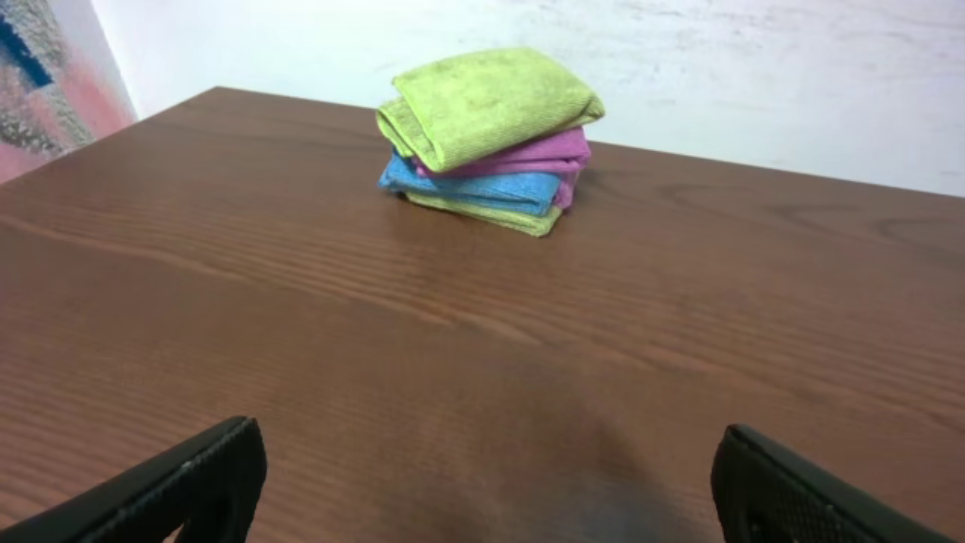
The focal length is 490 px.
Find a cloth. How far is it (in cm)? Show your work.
Pixel: (487, 98)
Endpoints: (385, 135), (569, 72)
Size in the image = √((569 − 385)² + (135 − 72)²) = 194 px
Real size ≈ 16.3 cm
Depth = focal length × real size ÷ size in the image = 490 × 16.3 ÷ 194 = 41.2 cm
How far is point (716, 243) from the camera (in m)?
0.43
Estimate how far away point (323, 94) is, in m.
0.70
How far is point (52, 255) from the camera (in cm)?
37.6
